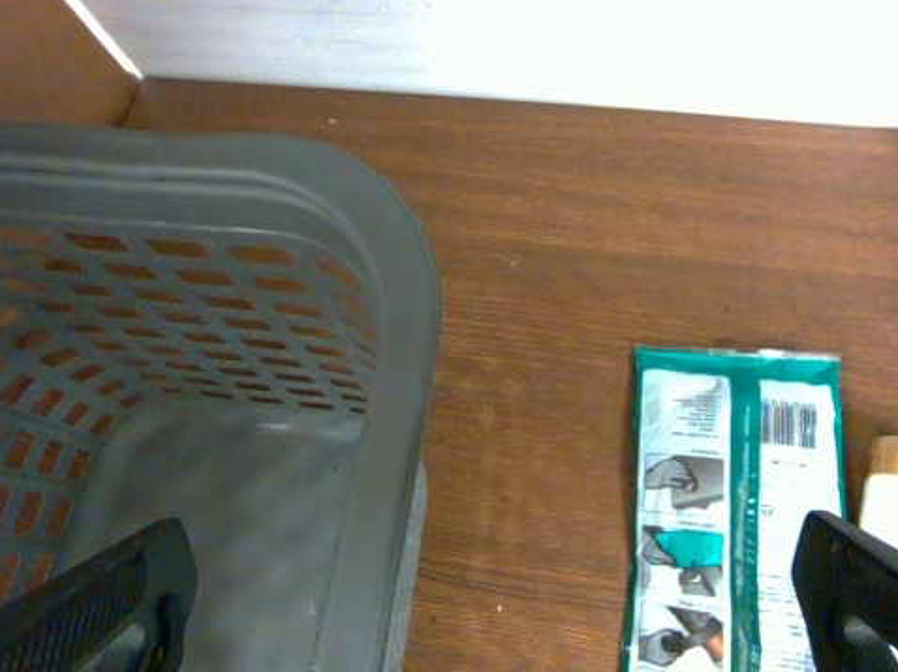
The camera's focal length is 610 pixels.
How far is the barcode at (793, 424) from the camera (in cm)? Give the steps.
Physical span: about 3.5 cm
Endpoints: (763, 424), (816, 424)
Span in pixels = 816 - 763 = 53 px
Depth = focal length * physical span / span in pixels = 610 * 3.5 / 53 = 40.3 cm
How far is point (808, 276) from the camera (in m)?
0.481
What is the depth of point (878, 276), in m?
0.478
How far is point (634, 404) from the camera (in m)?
0.449
